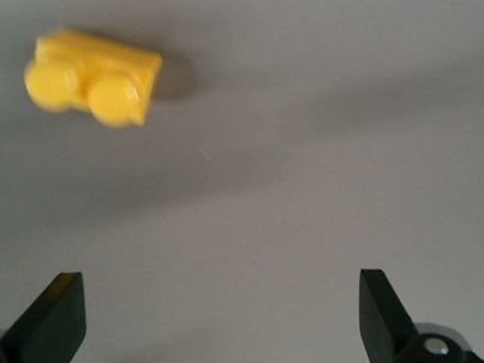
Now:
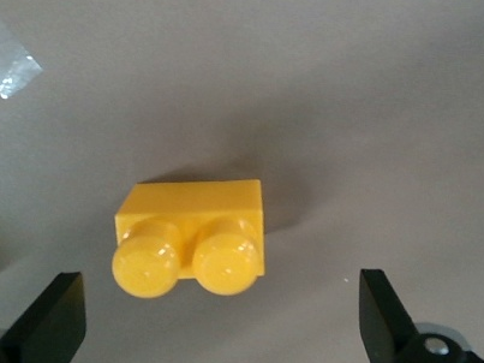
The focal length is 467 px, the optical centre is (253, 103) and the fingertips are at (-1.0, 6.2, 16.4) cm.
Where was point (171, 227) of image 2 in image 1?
[79, 62]
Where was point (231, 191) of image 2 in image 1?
[135, 55]
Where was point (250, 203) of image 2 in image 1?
[146, 66]
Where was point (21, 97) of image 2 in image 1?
out of view
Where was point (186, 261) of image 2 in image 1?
[84, 91]
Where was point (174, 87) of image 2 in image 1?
out of view
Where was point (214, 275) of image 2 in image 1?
[101, 104]
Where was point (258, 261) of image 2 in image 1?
[138, 107]
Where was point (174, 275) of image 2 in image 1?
[71, 94]
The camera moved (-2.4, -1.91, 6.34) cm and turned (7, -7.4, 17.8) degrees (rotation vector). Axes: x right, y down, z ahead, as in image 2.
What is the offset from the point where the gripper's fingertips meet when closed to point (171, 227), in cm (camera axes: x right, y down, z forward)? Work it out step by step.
In image 1: (79, 62)
Lens distortion: small
With the camera's turn undone = (79, 62) rotated by (-7, 7.4, -17.8) degrees = (148, 163)
Disparity in y = 163 − 227 = -64 px
Pixels from centre = 163 − 103 = 60 px
Depth = (focal length × move down − pixels from centre × move ahead) / disparity = (467 × (-1.91) − 60 × 6.34) / (-64) = (-891.97 − 380.4) / (-64) = -1272.37 / (-64) = 19.9 cm
Right of the camera = (x − centre x) × depth / focal length = (171 − 253) × 19.9 / 467 = -3.5 cm
Down from the camera = (y − centre y) × depth / focal length = (227 − 103) × 19.9 / 467 = 5.3 cm
Offset = (right, down, depth) − fingertips = (-3.5, 5.3, 19.9) − (-1.0, 6.2, 16.4) = (-2.5, -0.9, 3.5) cm
If I closed now, would that point be between the fingertips? no
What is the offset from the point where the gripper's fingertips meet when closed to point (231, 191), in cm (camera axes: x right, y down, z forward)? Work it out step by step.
In image 1: (135, 55)
Lens distortion: small
With the camera's turn undone = (135, 55) rotated by (-7, 7.4, -17.8) degrees = (197, 140)
Disparity in y = 140 − 191 = -51 px
Pixels from centre = 140 − 103 = 37 px
Depth = (focal length × move down − pixels from centre × move ahead) / disparity = (467 × (-1.91) − 37 × 6.34) / (-51) = (-891.97 − 234.58) / (-51) = -1126.55 / (-51) = 22.1 cm
Right of the camera = (x − centre x) × depth / focal length = (231 − 253) × 22.1 / 467 = -1.0 cm
Down from the camera = (y − centre y) × depth / focal length = (191 − 103) × 22.1 / 467 = 4.2 cm
Offset = (right, down, depth) − fingertips = (-1.0, 4.2, 22.1) − (-1.0, 6.2, 16.4) = (0.0, -2.0, 5.7) cm
If I closed now, would that point be between the fingertips? no
